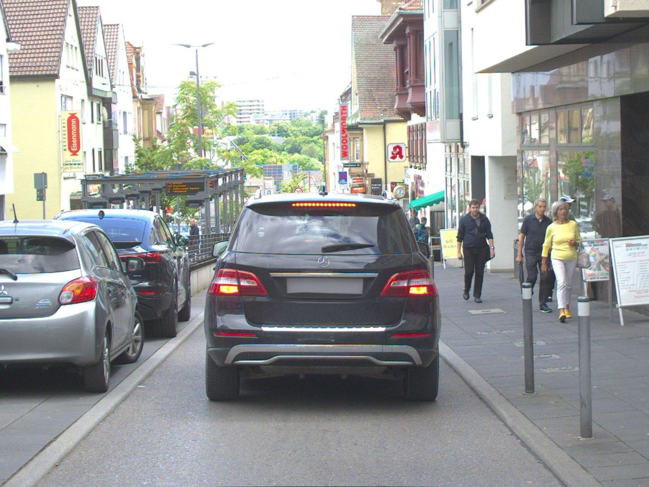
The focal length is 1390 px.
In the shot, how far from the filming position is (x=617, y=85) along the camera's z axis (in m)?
20.4

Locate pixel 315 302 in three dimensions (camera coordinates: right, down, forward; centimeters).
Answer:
(-7, 45, 1058)

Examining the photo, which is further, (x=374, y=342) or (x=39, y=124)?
(x=39, y=124)

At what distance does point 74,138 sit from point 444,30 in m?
31.1

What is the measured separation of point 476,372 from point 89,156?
183 ft

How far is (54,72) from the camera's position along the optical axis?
66.6 meters

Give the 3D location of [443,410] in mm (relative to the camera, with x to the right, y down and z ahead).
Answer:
(967, 1339, 11267)

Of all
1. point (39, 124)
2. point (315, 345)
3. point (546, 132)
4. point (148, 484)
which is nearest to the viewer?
point (148, 484)

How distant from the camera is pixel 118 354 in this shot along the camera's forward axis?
39.6ft

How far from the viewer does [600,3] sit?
16.7 meters

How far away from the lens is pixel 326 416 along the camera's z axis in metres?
10.9

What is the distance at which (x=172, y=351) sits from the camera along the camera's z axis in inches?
624

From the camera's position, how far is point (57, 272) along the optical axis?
457 inches

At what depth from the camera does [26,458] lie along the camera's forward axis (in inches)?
344

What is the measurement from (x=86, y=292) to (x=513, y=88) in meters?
21.9

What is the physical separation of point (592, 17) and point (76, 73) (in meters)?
55.0

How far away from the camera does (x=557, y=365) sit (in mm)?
14179

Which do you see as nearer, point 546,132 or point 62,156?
point 546,132

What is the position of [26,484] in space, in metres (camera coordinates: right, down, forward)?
(-1.70, 1.37, 7.94)

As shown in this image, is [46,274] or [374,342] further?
[46,274]

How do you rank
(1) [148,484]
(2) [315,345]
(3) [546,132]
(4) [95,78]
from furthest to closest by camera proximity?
1. (4) [95,78]
2. (3) [546,132]
3. (2) [315,345]
4. (1) [148,484]

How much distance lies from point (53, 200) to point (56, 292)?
56847 mm

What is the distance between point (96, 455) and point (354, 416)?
8.44ft
